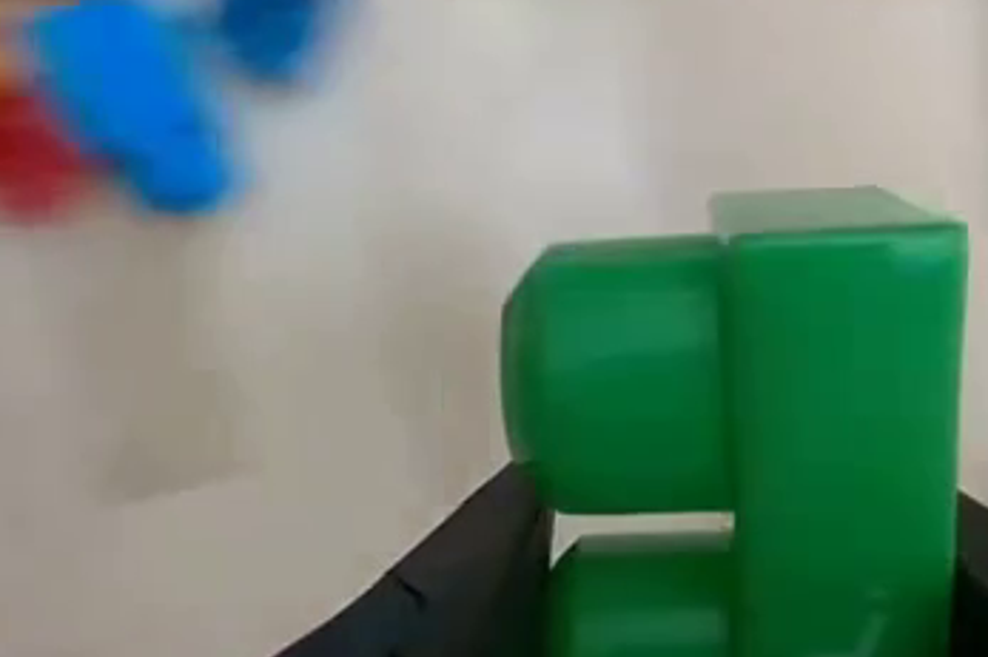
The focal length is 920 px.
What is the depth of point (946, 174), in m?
0.347
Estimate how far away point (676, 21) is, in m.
0.319
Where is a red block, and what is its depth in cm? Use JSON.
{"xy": [29, 169], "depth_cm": 25.9}
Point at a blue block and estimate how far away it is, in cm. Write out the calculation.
Pixel: (118, 78)
Endpoints: (77, 134), (196, 79)
Size in pixels = √((196 − 77)² + (134 − 79)²) = 131 px
Real size ≈ 3.6 cm
Depth = focal length × real size / size in pixels = 920 × 3.6 / 131 = 25.3 cm
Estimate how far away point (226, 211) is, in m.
0.290
